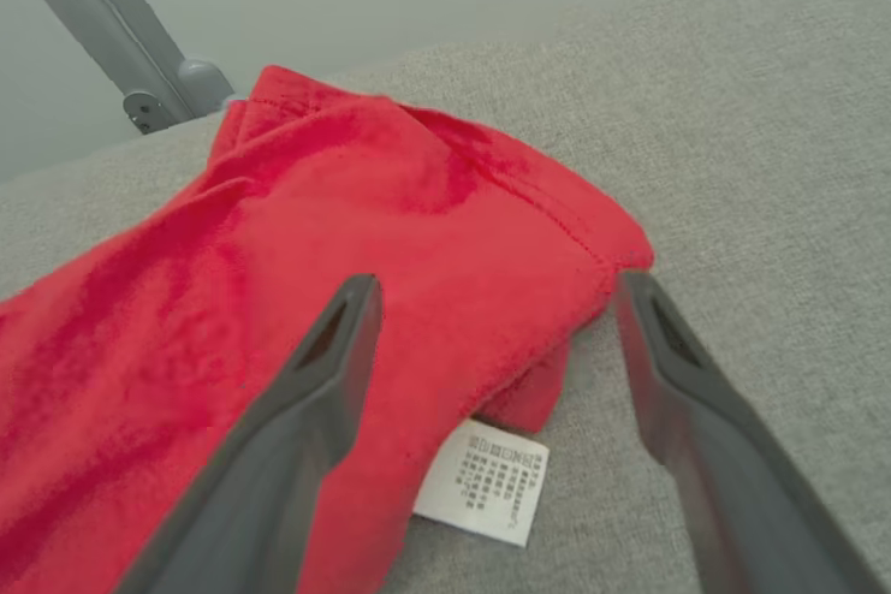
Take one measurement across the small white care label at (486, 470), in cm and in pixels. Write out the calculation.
Physical size ≈ 2.7 cm
Edges: (468, 532), (499, 429)
Size in the image = √((499 - 468)² + (532 - 429)²) = 108 px
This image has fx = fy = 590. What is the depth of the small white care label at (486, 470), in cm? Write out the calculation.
Distance from the camera = focal length × physical size / size in the image = 590 × 2.7 / 108 = 14.8 cm
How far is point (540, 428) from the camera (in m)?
0.166
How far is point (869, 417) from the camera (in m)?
0.155
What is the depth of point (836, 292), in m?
0.179
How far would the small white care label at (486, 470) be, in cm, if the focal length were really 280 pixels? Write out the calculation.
Distance from the camera = focal length × physical size / size in the image = 280 × 2.7 / 108 = 7.0 cm
